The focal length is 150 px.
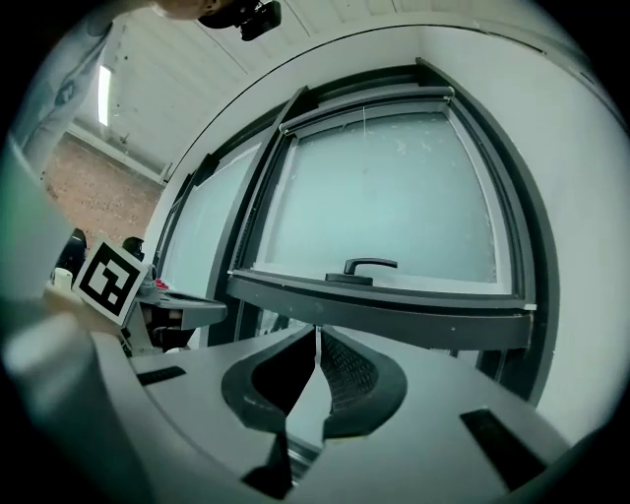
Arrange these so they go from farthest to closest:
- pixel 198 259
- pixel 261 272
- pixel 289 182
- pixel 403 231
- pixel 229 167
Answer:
pixel 229 167 > pixel 198 259 > pixel 289 182 > pixel 261 272 > pixel 403 231

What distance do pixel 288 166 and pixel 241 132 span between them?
1.339m

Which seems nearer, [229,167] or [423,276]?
[423,276]

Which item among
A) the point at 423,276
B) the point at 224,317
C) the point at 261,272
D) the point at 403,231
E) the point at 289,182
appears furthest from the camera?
the point at 289,182

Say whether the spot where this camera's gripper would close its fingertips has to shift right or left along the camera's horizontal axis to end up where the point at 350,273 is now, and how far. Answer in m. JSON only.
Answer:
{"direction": "right", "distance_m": 0.085}

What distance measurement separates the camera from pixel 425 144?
1.253 ft

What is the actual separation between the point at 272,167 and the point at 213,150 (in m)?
1.876

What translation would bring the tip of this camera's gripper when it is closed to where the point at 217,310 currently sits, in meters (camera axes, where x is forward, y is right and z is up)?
(0.070, -0.135, -0.026)

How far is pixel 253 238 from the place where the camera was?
551 mm

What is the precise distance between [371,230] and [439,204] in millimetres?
206

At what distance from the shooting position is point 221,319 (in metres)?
0.182

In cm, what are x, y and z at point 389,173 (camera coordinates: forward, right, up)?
(41.7, 22.7, 25.7)

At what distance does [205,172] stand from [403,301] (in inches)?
97.96

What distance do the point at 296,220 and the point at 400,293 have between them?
1.345 feet

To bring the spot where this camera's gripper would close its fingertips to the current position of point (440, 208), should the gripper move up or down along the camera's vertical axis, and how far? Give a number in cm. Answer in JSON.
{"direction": "up", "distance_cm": 17.5}

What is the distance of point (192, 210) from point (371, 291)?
71.40 inches

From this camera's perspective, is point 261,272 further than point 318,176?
No

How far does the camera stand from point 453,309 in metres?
0.206

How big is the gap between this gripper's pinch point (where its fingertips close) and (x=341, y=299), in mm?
219

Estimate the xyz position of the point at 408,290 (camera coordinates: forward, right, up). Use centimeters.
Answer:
(26.0, 17.4, -7.3)

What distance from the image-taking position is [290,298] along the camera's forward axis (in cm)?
36.7

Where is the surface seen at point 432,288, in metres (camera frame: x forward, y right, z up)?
(0.285, 0.259, -0.080)

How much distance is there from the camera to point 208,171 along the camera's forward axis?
1628 mm

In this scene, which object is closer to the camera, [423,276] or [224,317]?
[224,317]

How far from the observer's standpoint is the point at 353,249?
0.405 meters

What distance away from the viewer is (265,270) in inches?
20.34

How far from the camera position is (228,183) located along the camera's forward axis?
0.930m
